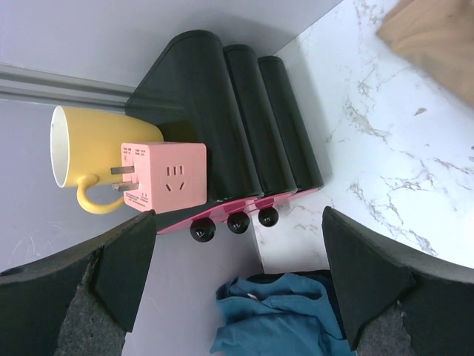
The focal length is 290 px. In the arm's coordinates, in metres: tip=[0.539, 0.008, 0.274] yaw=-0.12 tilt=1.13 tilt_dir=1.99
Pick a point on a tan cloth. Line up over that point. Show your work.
Tan cloth: pixel (430, 33)
Going straight down, the gripper lands at: (405, 196)
Offset right in the picture ≈ 0.029 m
Offset up in the picture ≈ 0.170 m
Picture right, in the arm's axes = (cos(yaw), sin(yaw)) = (cos(-0.12), sin(-0.12)) = (0.993, -0.120)
Picture up, in the arm's axes = (-sin(yaw), cos(yaw)) = (0.120, 0.993)
Move = offset right × picture right + offset up × picture up = 0.029 × (0.993, -0.120) + 0.170 × (0.120, 0.993) = (0.049, 0.165) m
New position = tip + move = (0.539, 0.008) + (0.049, 0.165) = (0.588, 0.173) m
Length of the move = √(0.049² + 0.165²) = 0.172 m
Already lined up (within 0.02 m)? 0.172 ≥ 0.02, so no
